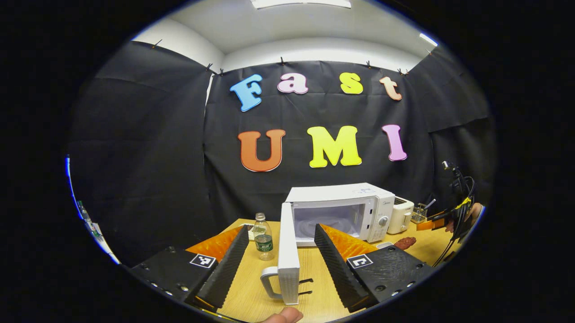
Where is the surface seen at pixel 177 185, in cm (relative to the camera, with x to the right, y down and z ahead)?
(-60.0, 14.3, 61.9)

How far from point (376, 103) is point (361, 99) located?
0.12 metres

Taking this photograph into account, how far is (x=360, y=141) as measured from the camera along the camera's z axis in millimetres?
821

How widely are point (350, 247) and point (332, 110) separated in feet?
3.13

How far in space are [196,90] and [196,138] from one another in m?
0.40

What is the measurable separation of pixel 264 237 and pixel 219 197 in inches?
22.95

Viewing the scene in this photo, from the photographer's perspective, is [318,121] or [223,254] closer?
[223,254]

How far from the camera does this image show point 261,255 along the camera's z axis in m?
0.38

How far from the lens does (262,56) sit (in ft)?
3.19

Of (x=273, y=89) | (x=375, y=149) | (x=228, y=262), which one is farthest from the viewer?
(x=273, y=89)

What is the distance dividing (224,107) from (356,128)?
2.980 ft

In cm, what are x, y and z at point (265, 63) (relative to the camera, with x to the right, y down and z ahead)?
(-17.6, -97.2, 94.2)

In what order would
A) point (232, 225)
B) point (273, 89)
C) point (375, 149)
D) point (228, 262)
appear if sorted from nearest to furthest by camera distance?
point (228, 262) → point (232, 225) → point (375, 149) → point (273, 89)

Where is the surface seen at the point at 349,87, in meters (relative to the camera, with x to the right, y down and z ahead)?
(0.475, -0.642, 0.852)

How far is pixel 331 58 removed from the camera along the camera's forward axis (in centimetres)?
89.7

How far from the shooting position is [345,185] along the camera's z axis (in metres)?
0.64

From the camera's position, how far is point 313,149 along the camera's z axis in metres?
0.86

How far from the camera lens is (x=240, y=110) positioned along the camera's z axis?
89.5 cm

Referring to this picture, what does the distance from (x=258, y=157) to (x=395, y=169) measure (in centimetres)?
90.3

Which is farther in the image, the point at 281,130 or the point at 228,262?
the point at 281,130

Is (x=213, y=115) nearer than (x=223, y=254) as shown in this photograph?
No

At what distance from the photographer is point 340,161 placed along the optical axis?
83.5cm

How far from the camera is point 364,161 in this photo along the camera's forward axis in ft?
2.62
